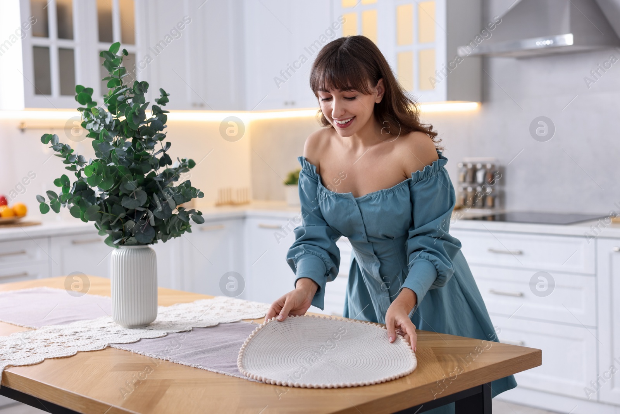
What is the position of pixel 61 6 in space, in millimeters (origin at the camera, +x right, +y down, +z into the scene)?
(-1371, -1106, 3568)

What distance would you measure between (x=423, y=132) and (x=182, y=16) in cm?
298

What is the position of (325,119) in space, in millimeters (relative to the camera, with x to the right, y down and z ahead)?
(40, -228, 1697)

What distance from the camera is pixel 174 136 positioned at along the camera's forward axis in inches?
173

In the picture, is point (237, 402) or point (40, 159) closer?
point (237, 402)

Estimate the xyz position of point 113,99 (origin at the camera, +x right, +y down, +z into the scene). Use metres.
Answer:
(-0.44, -0.24, 1.44)

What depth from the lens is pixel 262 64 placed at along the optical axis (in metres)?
4.36

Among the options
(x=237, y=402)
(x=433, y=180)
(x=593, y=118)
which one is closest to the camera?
(x=237, y=402)

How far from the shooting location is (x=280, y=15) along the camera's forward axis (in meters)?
4.21

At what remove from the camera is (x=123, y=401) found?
98 centimetres

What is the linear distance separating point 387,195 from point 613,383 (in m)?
1.81

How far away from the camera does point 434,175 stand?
4.88 feet

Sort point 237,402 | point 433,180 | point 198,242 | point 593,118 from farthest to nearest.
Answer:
point 198,242
point 593,118
point 433,180
point 237,402

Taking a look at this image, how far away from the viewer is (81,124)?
137cm

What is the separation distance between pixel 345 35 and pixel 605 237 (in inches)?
77.8

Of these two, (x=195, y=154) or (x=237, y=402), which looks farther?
(x=195, y=154)

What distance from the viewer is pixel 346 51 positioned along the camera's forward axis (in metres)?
1.44

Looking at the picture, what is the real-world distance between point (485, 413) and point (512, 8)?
8.77 ft

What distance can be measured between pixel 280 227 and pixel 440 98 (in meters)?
1.23

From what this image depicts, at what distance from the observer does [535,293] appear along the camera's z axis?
2912 mm

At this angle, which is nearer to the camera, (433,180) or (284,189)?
(433,180)

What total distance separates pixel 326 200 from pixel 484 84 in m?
2.36

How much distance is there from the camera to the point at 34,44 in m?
3.46
